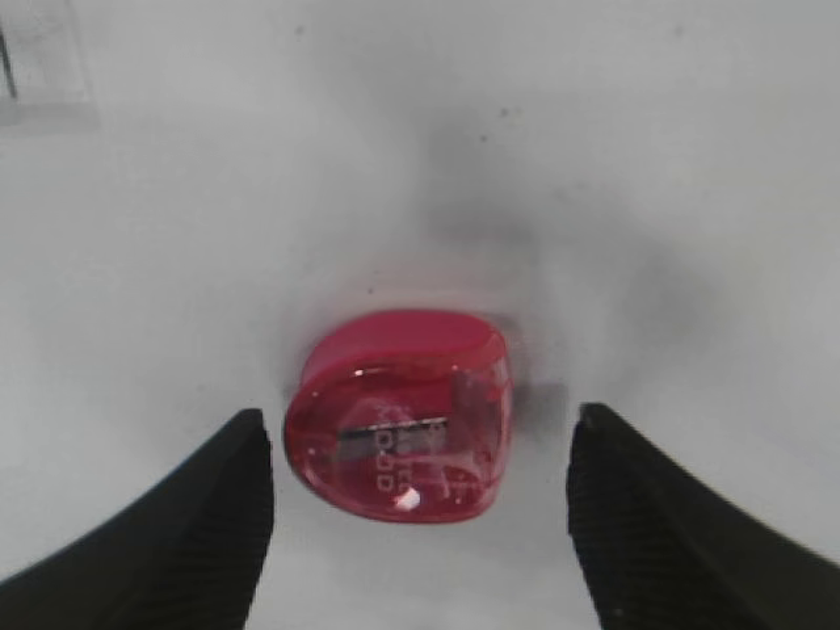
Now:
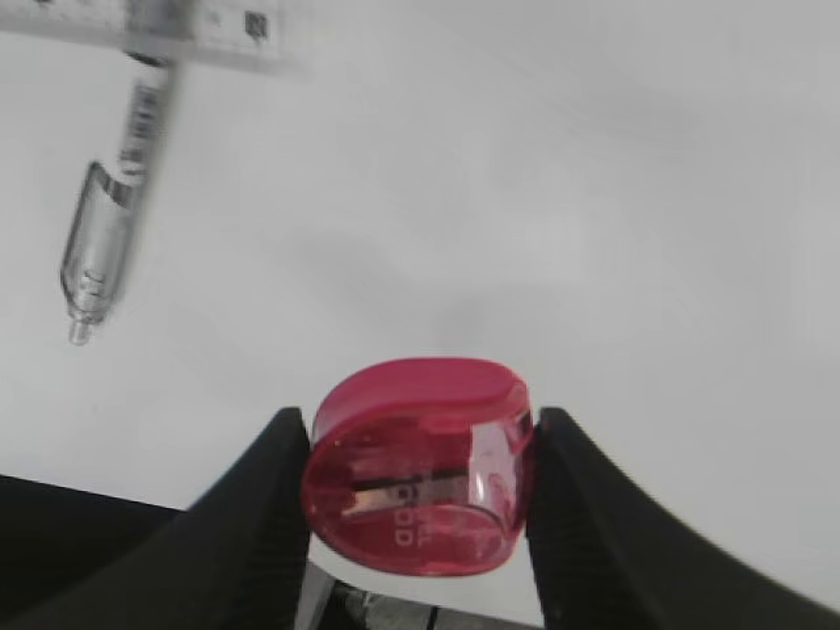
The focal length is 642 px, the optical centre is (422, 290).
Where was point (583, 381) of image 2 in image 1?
hidden
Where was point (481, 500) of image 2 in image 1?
moved
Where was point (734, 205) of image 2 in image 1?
[787, 167]
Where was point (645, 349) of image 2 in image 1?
[703, 418]
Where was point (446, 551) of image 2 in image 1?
moved
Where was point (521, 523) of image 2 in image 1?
on the gripper
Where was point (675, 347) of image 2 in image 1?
[749, 406]
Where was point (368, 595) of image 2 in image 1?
out of view
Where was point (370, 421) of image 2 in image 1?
moved
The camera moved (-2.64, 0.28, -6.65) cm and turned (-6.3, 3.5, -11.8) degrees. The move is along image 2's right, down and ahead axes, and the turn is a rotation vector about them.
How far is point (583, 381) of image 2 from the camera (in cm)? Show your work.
Same point in image 1: hidden, so can't triangulate
Depth by eye ≈ 20.9 cm
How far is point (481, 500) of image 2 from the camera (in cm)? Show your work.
Same point in image 1: it moved, so can't triangulate
Depth by eye ≈ 11.0 cm
